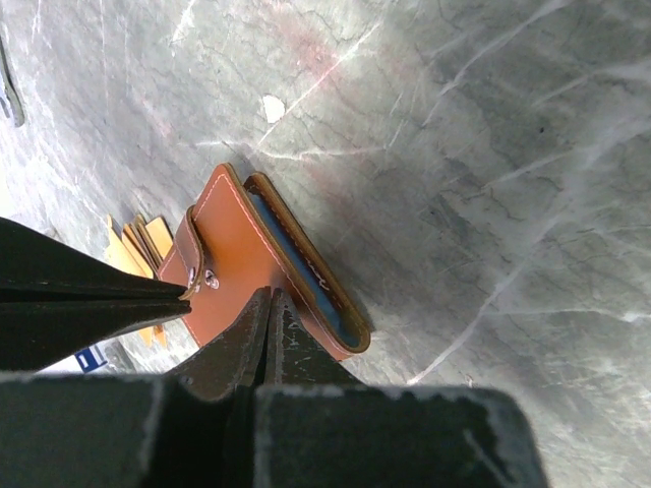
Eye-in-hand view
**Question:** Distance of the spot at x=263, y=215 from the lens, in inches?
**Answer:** 6.1 in

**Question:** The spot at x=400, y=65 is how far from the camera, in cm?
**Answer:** 10.4 cm

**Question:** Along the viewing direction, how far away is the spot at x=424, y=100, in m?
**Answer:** 0.103 m

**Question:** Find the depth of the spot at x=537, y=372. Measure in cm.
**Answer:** 11.1 cm

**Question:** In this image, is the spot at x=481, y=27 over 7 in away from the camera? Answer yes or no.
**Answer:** No

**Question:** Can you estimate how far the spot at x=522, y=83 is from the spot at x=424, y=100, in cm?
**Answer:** 2.2 cm

